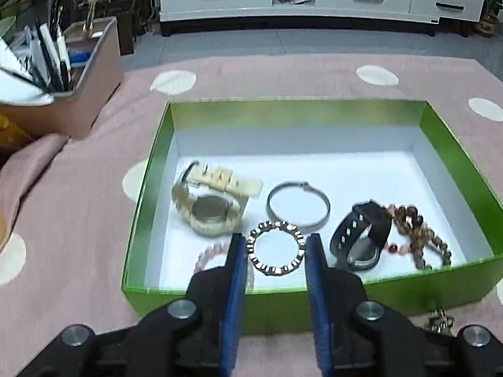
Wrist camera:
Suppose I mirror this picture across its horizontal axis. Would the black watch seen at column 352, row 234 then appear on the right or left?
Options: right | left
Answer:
right
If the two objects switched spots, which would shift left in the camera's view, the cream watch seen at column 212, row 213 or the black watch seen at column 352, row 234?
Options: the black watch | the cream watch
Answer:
the black watch
